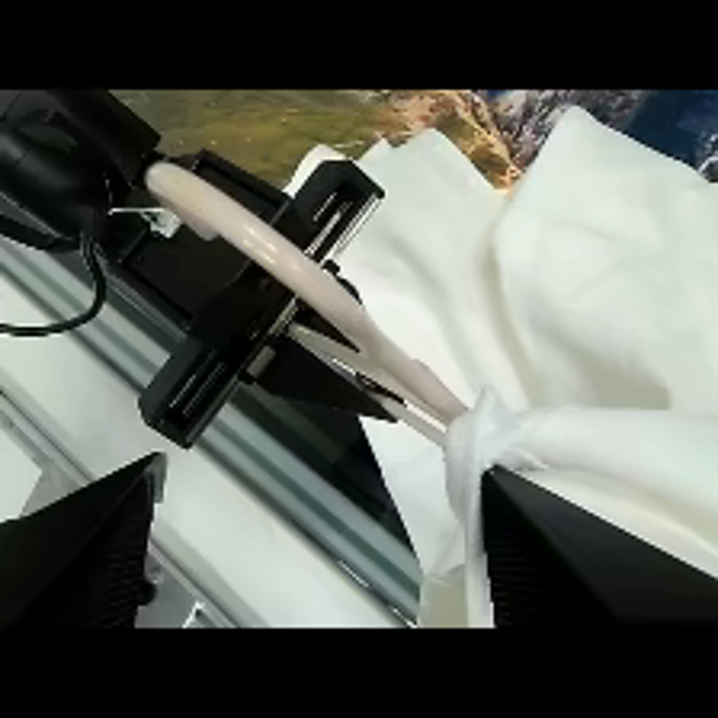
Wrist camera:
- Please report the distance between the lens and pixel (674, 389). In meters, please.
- 0.392 meters.
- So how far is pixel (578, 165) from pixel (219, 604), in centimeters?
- 38.6 centimeters.
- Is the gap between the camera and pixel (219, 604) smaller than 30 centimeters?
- No.
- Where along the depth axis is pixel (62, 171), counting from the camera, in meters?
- 0.246 meters.
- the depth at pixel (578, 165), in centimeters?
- 41.3 centimeters.
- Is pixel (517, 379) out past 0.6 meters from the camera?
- No.
